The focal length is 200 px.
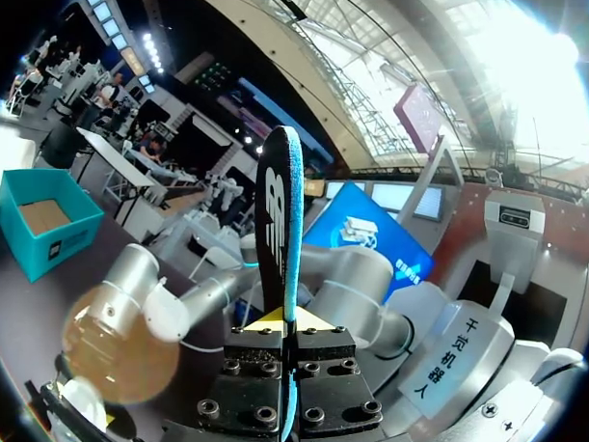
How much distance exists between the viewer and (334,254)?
38.9cm

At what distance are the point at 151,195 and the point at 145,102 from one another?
535.2 cm

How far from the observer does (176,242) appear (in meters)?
1.809

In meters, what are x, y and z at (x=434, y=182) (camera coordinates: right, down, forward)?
(2.253, -0.638, 2.698)

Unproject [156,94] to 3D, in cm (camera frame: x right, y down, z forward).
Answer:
(-443.0, -419.9, 453.4)

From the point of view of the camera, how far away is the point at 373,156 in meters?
5.517

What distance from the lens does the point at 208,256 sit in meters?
1.753

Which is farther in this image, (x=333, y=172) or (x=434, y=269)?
(x=333, y=172)

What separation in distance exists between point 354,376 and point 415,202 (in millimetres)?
2110

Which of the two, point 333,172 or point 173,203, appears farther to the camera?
point 333,172

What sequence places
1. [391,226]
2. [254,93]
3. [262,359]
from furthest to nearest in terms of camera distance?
[254,93] > [391,226] > [262,359]

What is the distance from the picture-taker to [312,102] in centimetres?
521.3

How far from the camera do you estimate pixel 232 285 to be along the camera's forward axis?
1.760ft

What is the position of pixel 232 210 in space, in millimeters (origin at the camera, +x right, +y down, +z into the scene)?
(-1067, -180, 3427)

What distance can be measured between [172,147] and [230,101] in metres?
2.255

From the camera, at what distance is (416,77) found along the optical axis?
2882 mm

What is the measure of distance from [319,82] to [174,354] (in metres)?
6.467

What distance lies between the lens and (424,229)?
7.554 ft

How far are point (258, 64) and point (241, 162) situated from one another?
326.5cm

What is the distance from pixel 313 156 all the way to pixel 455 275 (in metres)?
5.219

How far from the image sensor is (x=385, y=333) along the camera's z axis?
0.349 metres

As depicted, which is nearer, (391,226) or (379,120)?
(391,226)

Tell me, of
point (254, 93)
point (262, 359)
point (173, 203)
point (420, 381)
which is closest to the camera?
point (262, 359)
